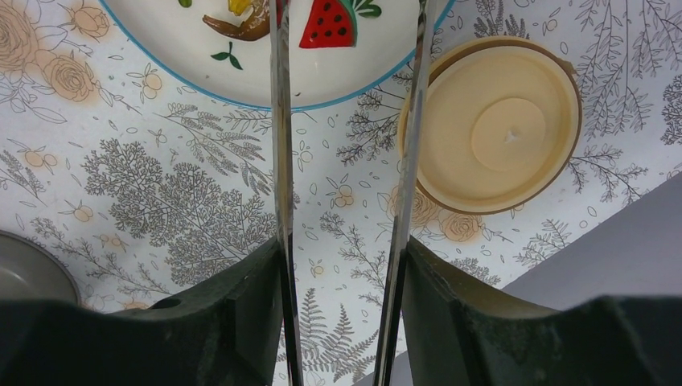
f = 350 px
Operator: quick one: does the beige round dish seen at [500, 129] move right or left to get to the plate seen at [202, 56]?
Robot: left
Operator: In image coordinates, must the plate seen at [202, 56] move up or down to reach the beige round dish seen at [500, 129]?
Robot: down
